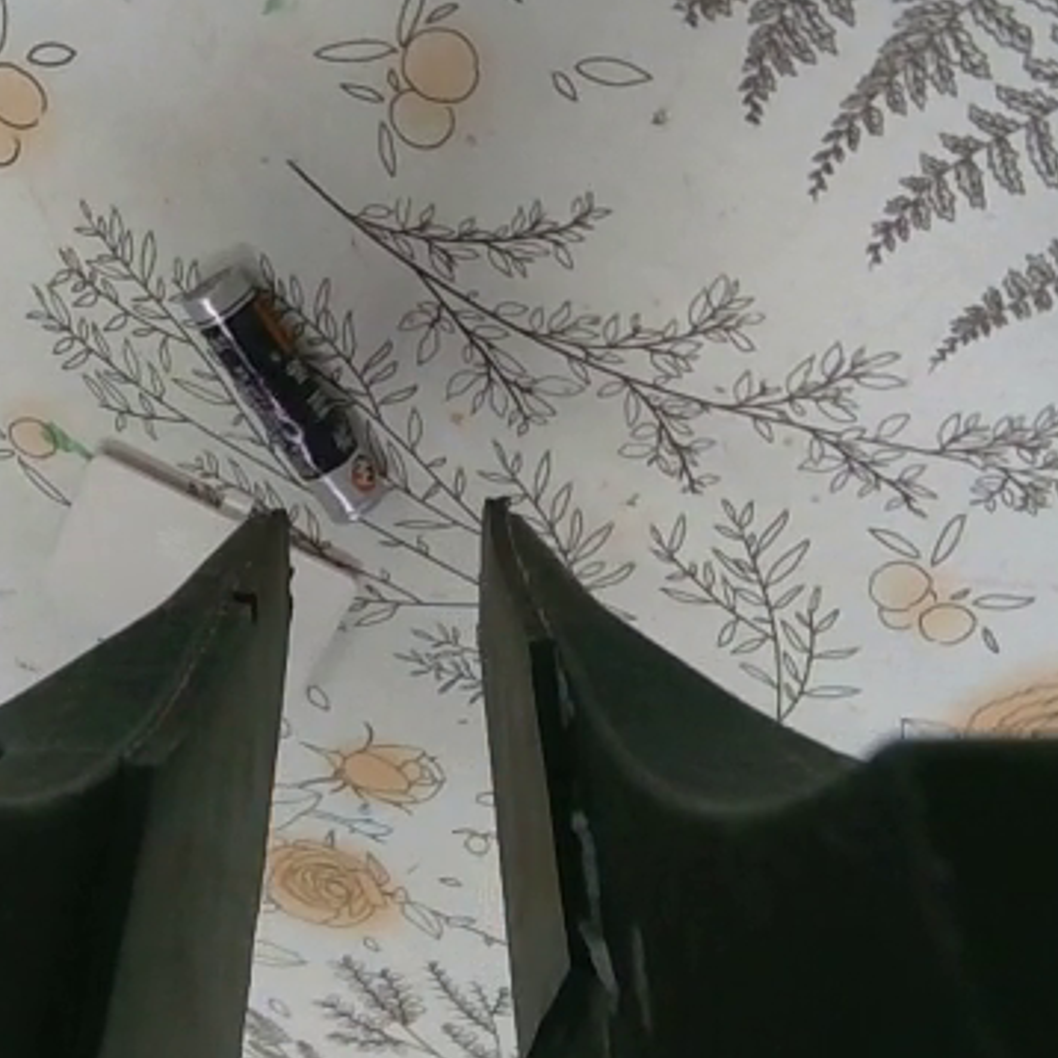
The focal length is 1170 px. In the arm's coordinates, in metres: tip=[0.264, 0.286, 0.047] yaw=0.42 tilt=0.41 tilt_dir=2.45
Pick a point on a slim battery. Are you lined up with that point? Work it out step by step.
Slim battery: at (231, 311)
Where the gripper would land: (426, 410)
Gap right in the image ≈ -0.027 m
Gap up in the image ≈ 0.018 m
Image right, in the arm's axes = (cos(yaw), sin(yaw)) = (cos(0.42), sin(0.42)) = (0.913, 0.408)
Image up, in the arm's axes = (-sin(yaw), cos(yaw)) = (-0.408, 0.913)
Move = gap right × image right + gap up × image up = -0.027 × (0.913, 0.408) + 0.018 × (-0.408, 0.913) = (-0.032, 0.005) m
New position = tip + move = (0.264, 0.286) + (-0.032, 0.005) = (0.232, 0.291) m
Length of the move = √((-0.032)² + 0.005²) = 0.032 m
Lined up (within 0.02 m)? 0.032 ≥ 0.02, so no
